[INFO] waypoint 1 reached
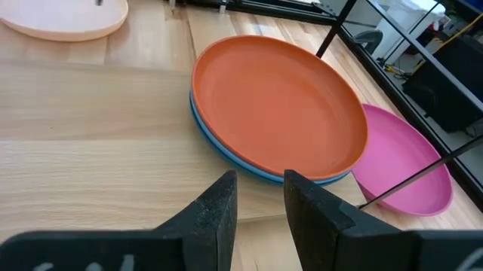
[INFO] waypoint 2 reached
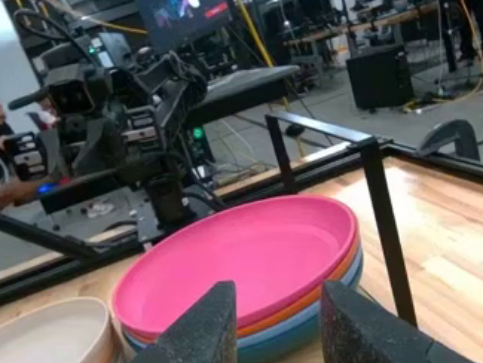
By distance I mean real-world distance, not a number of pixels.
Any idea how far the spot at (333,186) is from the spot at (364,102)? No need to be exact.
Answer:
148in.
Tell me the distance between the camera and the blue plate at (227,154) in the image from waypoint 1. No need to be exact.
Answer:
8in.
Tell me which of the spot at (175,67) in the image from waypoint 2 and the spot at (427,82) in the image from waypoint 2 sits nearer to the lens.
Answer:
The spot at (175,67) in the image from waypoint 2.
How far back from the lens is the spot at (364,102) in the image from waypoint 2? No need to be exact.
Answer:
169in.
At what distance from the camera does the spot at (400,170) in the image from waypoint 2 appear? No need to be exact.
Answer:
28in.
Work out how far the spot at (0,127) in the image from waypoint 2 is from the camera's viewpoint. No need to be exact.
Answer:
22in.
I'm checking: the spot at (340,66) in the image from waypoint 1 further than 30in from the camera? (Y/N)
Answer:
N.
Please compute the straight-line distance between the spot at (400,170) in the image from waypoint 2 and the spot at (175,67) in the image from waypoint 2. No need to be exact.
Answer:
17in.
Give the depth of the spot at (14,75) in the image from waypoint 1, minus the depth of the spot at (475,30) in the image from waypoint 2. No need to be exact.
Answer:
-154in.
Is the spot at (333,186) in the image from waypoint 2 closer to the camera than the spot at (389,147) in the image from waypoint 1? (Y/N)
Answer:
N.
